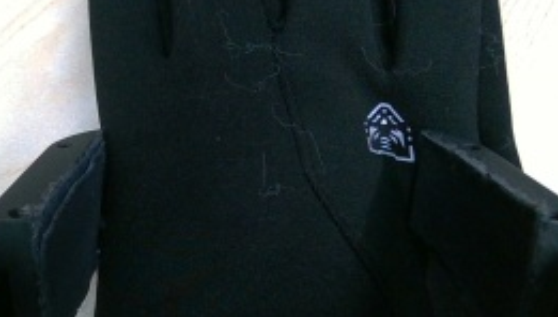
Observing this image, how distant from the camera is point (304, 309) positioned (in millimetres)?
91

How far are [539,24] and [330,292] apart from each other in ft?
0.348

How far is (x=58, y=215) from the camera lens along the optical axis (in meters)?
0.069

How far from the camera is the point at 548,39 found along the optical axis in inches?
5.61

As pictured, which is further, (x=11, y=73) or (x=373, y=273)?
(x=11, y=73)

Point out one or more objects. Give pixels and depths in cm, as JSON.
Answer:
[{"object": "soft knit glove", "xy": [281, 157], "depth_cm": 9.5}]

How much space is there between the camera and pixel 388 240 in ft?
0.320

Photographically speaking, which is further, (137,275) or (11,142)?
(11,142)

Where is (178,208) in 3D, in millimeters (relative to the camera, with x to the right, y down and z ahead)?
(-20, 10, 92)

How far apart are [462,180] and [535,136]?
6.1cm

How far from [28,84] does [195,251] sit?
0.069 metres

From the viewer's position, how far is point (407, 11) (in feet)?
0.339

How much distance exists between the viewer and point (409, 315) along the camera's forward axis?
0.096 meters

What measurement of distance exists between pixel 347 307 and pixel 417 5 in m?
0.065

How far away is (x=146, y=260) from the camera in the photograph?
0.295ft

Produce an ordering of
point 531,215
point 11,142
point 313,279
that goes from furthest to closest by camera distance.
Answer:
point 11,142
point 313,279
point 531,215

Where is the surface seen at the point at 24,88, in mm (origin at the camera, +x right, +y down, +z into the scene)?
(-68, -19, 116)

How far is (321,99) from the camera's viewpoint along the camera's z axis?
99 mm
